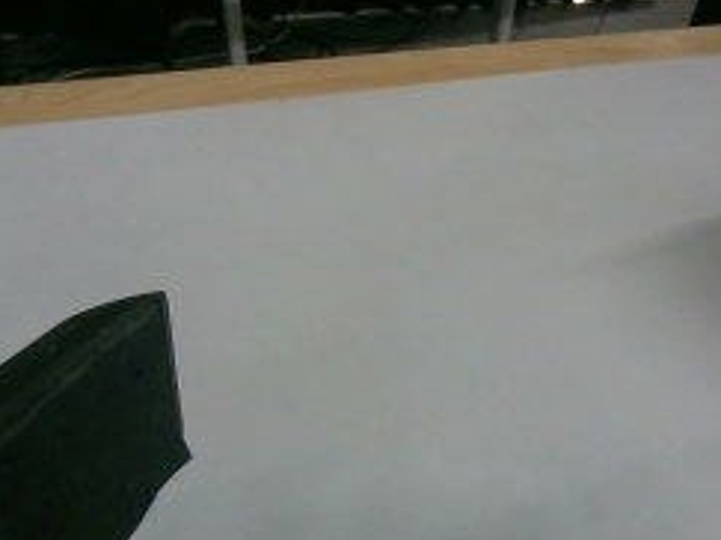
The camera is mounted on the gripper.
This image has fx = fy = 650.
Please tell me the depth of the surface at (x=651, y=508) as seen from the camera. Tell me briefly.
The surface at (x=651, y=508) is at a depth of 18.4cm.

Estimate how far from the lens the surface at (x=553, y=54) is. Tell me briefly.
The z-distance from the camera to the surface at (x=553, y=54) is 50.3cm.

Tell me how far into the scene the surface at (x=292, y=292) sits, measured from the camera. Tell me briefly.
Looking through the camera, the surface at (x=292, y=292) is about 25.9cm away.

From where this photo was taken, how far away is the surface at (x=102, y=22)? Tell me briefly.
The surface at (x=102, y=22) sits 165.7cm from the camera.

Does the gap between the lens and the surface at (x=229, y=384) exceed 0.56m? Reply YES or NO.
NO

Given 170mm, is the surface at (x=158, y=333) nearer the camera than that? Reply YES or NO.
YES

